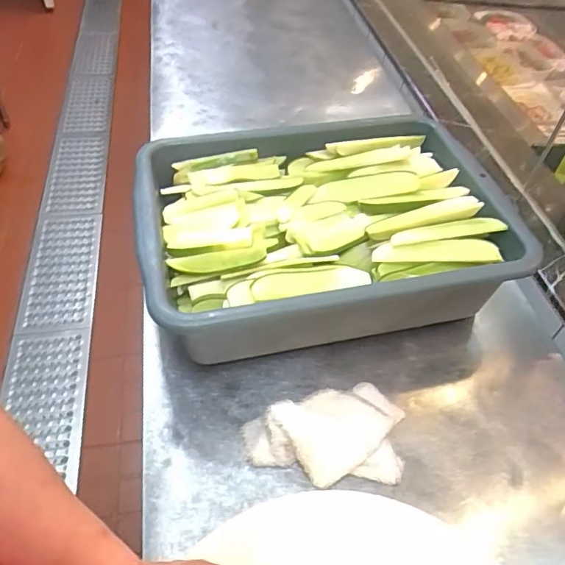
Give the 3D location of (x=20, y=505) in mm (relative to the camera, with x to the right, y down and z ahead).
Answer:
(-181, 154, 341)

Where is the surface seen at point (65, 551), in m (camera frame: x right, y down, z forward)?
(-0.155, 0.192, 0.353)

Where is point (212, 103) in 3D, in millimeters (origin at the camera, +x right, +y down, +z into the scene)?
(-162, -417, 1148)

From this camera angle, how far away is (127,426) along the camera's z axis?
1438mm

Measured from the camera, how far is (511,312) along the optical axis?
804mm

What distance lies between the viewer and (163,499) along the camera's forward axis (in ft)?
1.85

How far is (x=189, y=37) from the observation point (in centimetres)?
142.3

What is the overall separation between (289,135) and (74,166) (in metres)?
1.87

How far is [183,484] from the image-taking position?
22.64 inches

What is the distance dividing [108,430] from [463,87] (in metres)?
1.44

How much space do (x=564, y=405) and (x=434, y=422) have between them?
199 millimetres

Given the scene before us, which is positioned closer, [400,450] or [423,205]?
[400,450]

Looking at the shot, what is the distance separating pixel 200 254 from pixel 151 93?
731 mm

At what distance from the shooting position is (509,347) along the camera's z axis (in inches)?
30.13

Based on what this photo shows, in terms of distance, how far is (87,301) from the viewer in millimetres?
1745

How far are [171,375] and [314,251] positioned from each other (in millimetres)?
258

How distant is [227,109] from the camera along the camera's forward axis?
3.663ft

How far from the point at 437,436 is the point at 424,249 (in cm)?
24.9

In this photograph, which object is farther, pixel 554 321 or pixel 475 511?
pixel 554 321

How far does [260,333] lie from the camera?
23.57 inches

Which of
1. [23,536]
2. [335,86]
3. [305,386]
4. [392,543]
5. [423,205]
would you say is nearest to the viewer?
[23,536]

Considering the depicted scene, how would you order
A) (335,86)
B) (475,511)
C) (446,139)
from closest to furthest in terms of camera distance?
(475,511), (446,139), (335,86)

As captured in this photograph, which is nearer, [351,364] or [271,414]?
[271,414]
